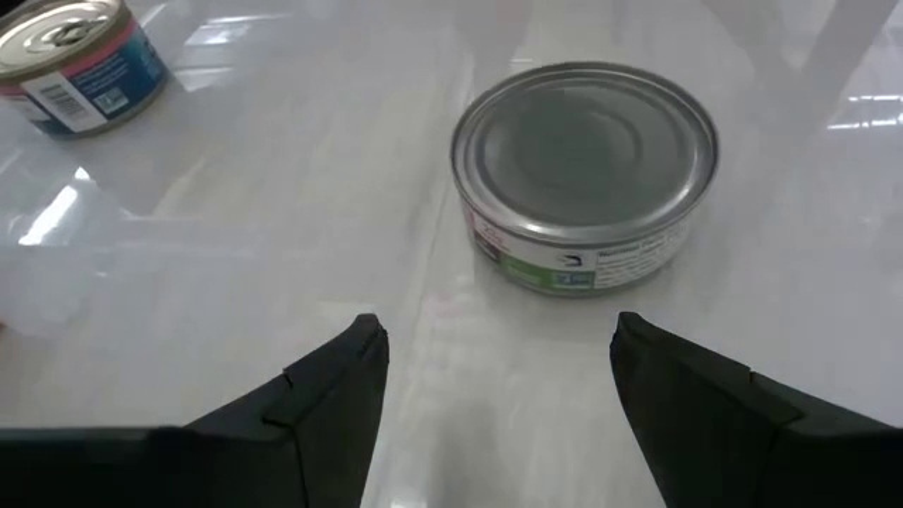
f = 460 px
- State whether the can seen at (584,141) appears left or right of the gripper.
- Right, that's it.
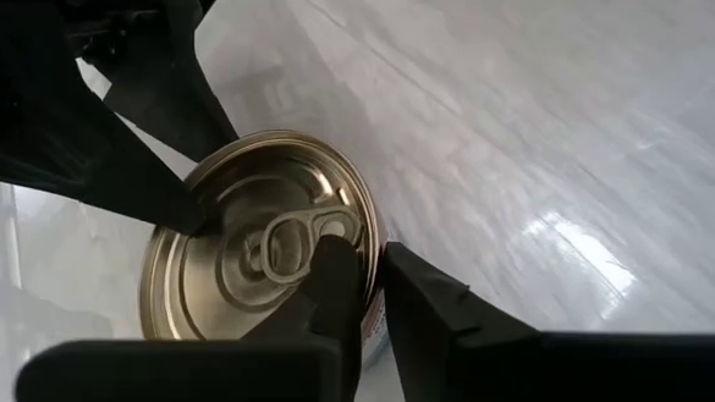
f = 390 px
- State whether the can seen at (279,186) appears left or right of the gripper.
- Left, that's it.
